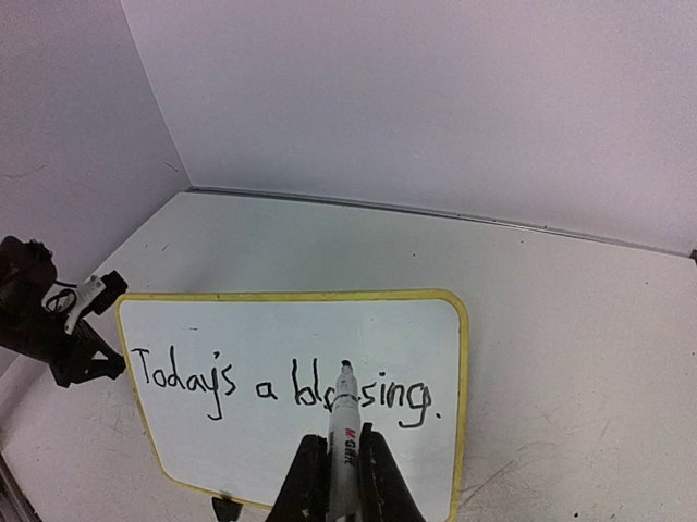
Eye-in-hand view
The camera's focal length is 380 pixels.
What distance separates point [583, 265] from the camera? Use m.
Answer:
0.467 metres.
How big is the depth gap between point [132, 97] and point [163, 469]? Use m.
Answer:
0.423 metres.
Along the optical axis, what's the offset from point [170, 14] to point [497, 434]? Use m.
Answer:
-0.272 metres.
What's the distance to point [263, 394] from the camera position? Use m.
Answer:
0.262 metres.
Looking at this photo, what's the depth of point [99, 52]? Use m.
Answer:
0.627 metres.
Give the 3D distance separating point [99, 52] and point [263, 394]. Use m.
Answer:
0.825 metres.
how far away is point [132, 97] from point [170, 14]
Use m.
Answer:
0.234 metres.
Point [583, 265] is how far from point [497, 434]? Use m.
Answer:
0.291 metres.
